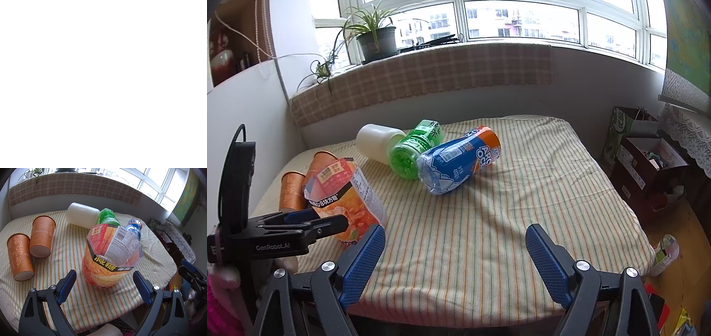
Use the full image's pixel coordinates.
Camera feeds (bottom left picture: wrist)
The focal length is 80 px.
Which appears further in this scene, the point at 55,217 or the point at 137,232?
the point at 55,217

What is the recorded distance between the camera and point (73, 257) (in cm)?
17.8

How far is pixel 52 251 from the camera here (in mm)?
167

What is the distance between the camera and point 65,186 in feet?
0.926

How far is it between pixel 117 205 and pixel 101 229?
0.483 metres

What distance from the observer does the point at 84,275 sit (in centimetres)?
13.6

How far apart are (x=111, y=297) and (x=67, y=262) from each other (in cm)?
12.1

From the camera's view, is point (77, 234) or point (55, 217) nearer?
point (77, 234)

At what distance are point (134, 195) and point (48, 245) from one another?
0.601 metres

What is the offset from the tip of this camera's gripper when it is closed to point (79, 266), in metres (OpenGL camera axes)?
(-0.054, -0.002, -0.036)

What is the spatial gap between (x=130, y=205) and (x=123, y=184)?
181mm

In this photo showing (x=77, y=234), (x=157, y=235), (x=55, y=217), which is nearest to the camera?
(x=77, y=234)

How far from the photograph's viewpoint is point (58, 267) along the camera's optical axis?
0.488ft

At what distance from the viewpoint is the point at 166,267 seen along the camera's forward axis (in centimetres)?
25.3

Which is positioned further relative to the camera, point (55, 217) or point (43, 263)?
point (55, 217)

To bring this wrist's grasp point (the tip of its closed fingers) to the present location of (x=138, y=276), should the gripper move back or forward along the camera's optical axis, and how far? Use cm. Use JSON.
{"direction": "back", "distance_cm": 3.7}

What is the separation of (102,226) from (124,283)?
0.451 feet

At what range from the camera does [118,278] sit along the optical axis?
109 mm

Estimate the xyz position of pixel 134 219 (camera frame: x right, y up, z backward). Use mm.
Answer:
(123, 121, -289)

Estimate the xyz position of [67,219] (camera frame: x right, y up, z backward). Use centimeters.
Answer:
(-11.1, 9.6, -21.7)

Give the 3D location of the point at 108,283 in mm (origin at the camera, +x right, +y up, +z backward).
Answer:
(7, -52, -118)

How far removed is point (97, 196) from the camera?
396 mm

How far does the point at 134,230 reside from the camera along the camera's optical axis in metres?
0.210

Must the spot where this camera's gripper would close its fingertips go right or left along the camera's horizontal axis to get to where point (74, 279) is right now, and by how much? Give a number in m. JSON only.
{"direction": "left", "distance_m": 0.041}

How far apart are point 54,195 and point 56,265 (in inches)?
15.44

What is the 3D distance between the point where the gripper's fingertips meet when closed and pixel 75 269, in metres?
0.067

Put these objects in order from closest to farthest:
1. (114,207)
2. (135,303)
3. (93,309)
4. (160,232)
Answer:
1. (93,309)
2. (135,303)
3. (114,207)
4. (160,232)
